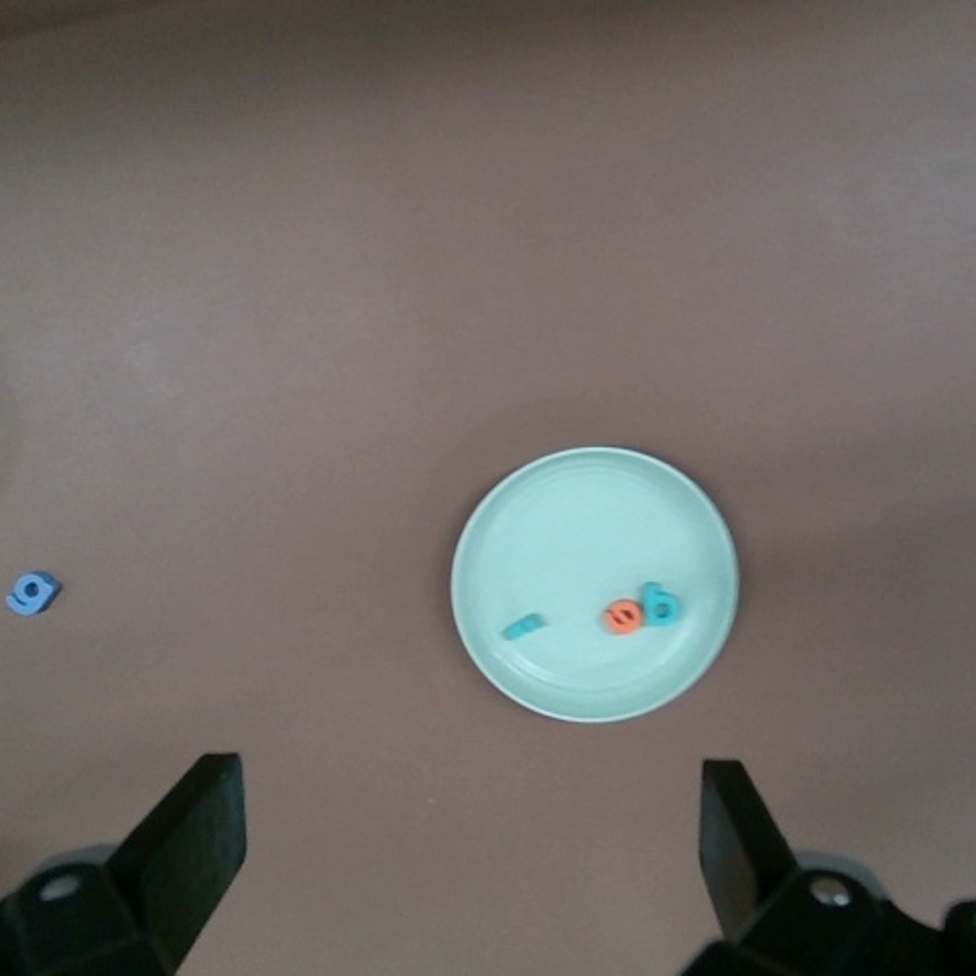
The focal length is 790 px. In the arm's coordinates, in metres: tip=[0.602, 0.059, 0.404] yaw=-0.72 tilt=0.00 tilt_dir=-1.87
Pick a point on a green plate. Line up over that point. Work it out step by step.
Green plate: pixel (570, 529)
Where the gripper would land: (510, 509)
Offset right in the picture ≈ 0.043 m
Offset up in the picture ≈ -0.016 m
Picture right, in the arm's axes = (cos(yaw), sin(yaw)) = (cos(-0.72), sin(-0.72)) = (0.752, -0.659)
Picture up, in the arm's axes = (-sin(yaw), cos(yaw)) = (0.659, 0.752)
Move = offset right · picture right + offset up · picture up = 0.043 · (0.752, -0.659) + (-0.016) · (0.659, 0.752) = (0.022, -0.040) m
Target = tip + move = (0.602, 0.059) + (0.022, -0.040) = (0.624, 0.019) m
Length of the move = √(0.022² + (-0.040)²) = 0.046 m
Lined up before the move (within 0.02 m)? 0.046 ≥ 0.02, so no
